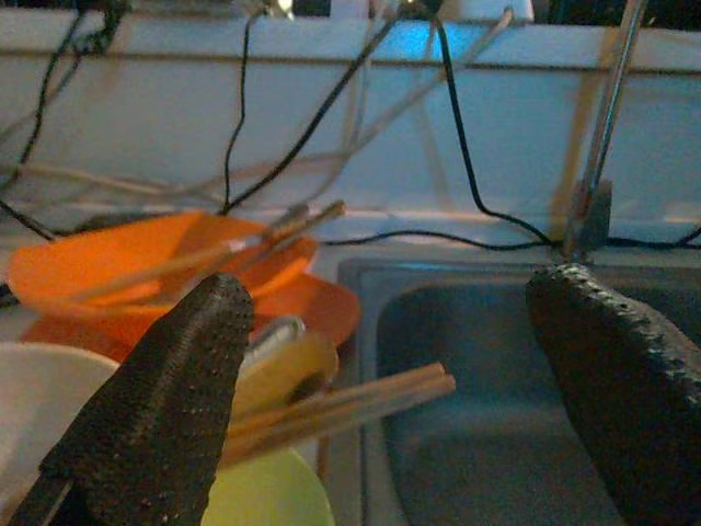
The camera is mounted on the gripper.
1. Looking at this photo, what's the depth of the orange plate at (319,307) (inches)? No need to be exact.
14 in
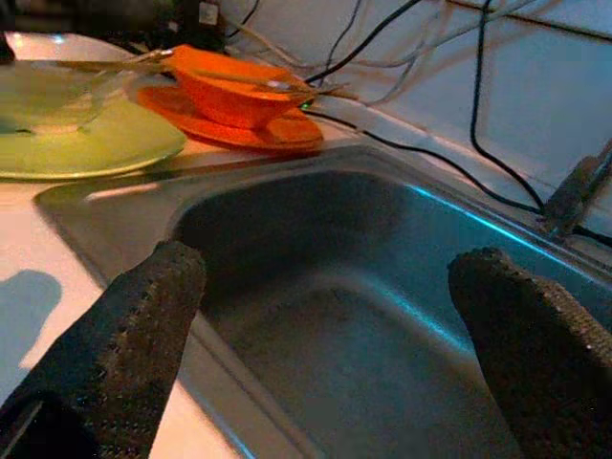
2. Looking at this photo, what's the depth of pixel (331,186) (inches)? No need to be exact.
18 in
